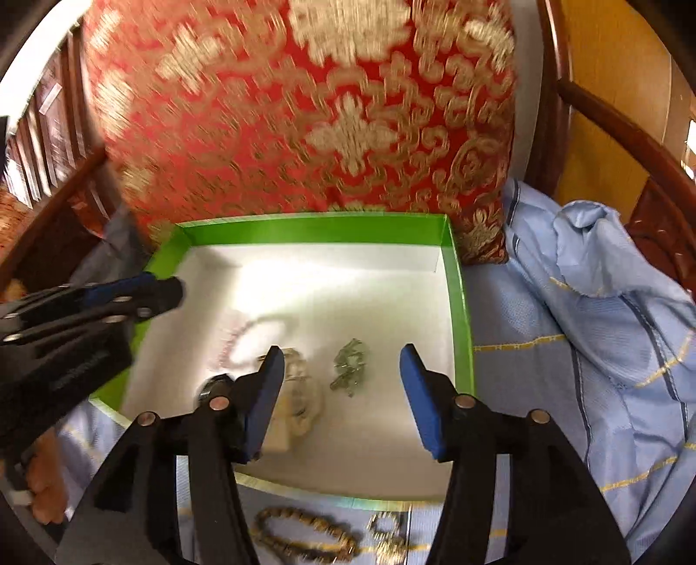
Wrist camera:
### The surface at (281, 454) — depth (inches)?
The range from the camera to the surface at (281, 454) is 6.7 inches.

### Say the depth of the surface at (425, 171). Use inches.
The depth of the surface at (425, 171) is 7.1 inches.

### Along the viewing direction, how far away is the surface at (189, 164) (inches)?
Measured from the camera, the surface at (189, 164) is 7.5 inches away.

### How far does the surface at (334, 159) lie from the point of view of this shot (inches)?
The depth of the surface at (334, 159) is 7.1 inches.

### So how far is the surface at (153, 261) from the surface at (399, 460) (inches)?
The 3D distance between the surface at (153, 261) and the surface at (399, 460) comes to 11.1 inches.

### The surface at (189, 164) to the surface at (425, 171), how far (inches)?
The Euclidean distance from the surface at (189, 164) to the surface at (425, 171) measures 7.8 inches.

